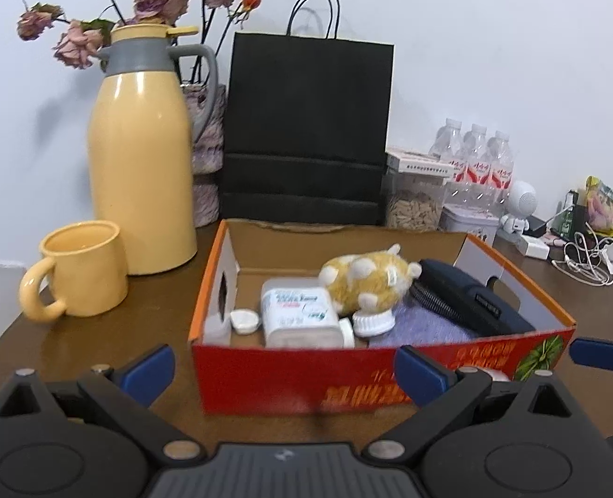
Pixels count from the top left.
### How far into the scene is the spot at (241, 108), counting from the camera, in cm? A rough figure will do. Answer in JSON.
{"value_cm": 50}

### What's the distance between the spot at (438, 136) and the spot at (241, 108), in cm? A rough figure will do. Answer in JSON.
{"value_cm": 39}

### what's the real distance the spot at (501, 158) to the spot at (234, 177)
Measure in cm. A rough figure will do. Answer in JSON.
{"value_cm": 53}

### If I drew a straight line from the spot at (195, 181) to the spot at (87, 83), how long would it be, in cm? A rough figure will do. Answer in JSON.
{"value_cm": 34}

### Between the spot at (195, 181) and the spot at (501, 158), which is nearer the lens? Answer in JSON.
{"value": "spot at (195, 181)"}

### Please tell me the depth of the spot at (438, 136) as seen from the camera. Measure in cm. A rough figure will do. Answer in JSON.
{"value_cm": 63}

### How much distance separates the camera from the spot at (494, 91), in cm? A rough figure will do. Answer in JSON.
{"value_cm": 60}

